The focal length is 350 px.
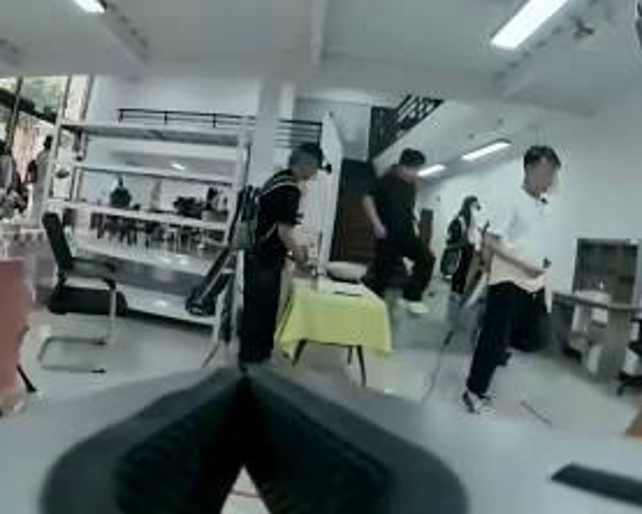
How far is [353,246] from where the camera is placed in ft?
14.39

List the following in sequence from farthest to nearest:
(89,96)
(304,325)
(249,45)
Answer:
1. (89,96)
2. (249,45)
3. (304,325)

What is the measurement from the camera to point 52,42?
2341 millimetres

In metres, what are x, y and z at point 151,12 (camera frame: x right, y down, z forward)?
(-1.236, -1.884, 2.057)

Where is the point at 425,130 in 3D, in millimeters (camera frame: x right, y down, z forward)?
(1251, -1426, 3931)

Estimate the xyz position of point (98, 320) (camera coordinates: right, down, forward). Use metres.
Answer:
(-1.781, 0.582, 2.492)

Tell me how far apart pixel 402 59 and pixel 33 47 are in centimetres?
370.6

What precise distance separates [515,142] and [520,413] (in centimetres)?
320.4

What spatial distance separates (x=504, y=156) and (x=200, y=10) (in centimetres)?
385.1

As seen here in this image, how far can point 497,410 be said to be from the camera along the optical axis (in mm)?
2150

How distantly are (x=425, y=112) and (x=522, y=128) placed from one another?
117.0 cm

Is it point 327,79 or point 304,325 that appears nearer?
point 304,325

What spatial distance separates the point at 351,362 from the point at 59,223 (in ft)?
7.30

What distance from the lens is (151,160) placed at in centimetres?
284.4

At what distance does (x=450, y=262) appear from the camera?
4.31 m

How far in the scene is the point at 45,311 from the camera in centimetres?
229.5

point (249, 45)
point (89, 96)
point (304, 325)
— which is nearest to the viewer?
point (304, 325)

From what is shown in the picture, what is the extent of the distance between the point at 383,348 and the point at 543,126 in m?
3.38

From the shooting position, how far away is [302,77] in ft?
9.13

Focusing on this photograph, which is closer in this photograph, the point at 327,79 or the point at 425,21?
the point at 425,21

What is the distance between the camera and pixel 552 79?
8.590ft

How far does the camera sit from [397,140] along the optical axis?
406.6 centimetres

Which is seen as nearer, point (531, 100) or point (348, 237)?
point (531, 100)
